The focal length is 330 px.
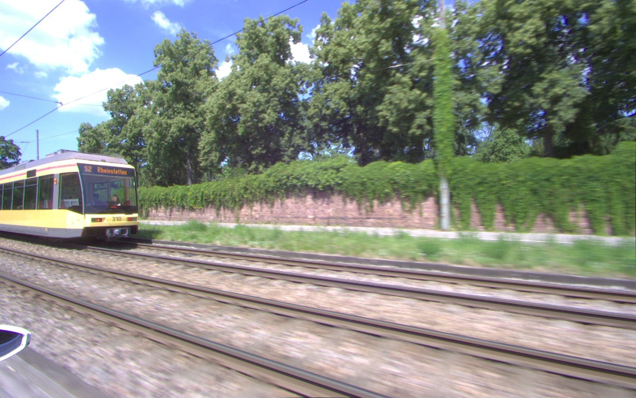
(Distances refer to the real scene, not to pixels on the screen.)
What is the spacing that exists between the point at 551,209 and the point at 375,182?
7.11 metres

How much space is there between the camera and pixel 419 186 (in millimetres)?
14731

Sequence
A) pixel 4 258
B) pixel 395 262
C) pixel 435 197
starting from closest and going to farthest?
pixel 395 262, pixel 4 258, pixel 435 197

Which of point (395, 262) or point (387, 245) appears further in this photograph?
point (387, 245)

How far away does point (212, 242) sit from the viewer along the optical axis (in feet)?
38.6

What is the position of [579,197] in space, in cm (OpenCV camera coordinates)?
(920, -27, 1145)

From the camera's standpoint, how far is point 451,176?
13484 millimetres

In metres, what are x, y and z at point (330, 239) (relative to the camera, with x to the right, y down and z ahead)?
(0.38, 1.03, 10.06)

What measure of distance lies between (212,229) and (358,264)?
24.8ft

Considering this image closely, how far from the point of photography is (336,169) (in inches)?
683

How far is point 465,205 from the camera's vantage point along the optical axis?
44.4 feet

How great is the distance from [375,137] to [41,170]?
69.3 ft

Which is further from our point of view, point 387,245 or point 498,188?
point 498,188

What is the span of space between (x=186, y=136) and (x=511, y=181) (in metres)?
29.1

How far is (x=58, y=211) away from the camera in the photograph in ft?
38.5

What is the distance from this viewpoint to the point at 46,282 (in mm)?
6927

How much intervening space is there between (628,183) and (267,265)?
1187 centimetres

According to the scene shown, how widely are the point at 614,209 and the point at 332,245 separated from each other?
9719 mm

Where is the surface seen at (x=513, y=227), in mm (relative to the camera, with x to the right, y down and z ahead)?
(7662, 837, 12734)

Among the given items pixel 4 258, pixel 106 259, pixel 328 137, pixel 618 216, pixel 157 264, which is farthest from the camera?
pixel 328 137

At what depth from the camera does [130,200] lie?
44.6 feet

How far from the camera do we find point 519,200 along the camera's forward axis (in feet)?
40.7

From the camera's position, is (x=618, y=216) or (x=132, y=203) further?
(x=132, y=203)
